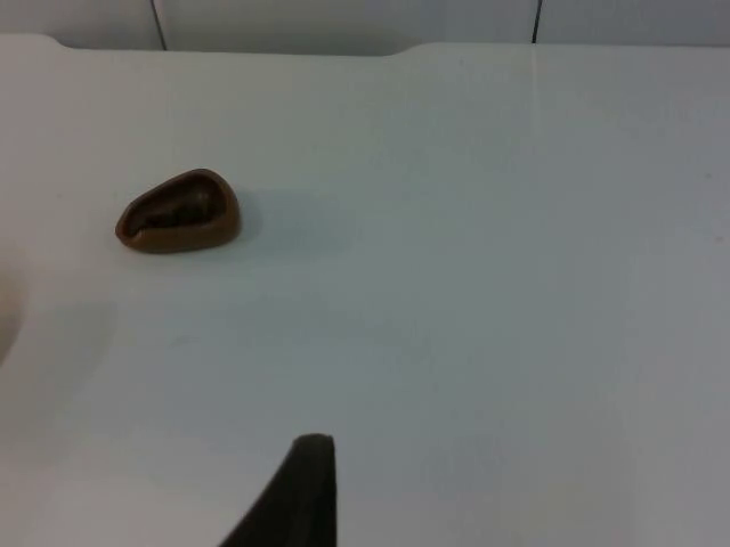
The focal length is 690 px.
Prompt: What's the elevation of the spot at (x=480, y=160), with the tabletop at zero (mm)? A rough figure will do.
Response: 0 millimeters.

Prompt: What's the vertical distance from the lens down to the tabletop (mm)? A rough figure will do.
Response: 383 millimeters.

